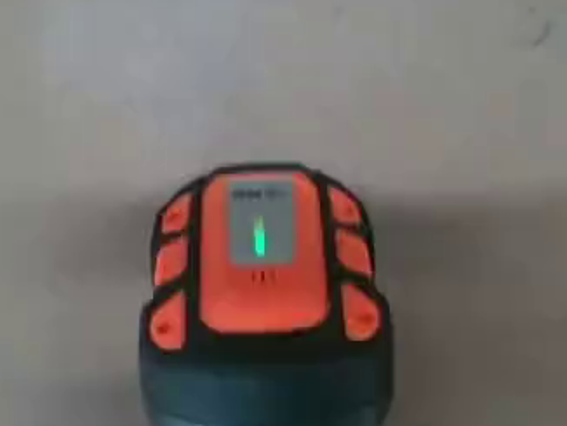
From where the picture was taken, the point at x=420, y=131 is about 246 millimeters away.
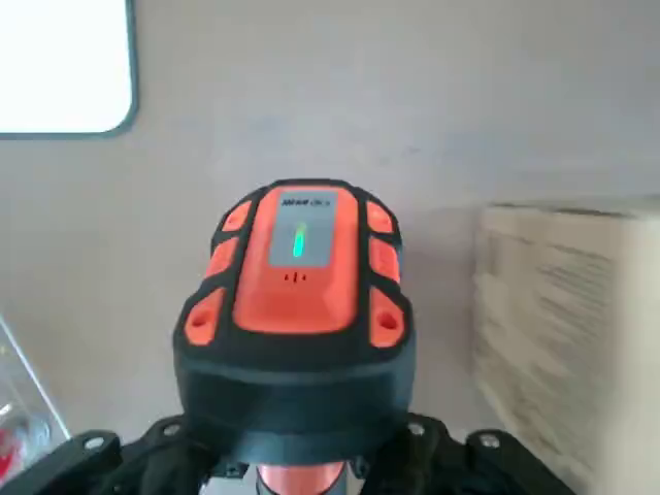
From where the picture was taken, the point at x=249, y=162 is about 414 millimeters away.
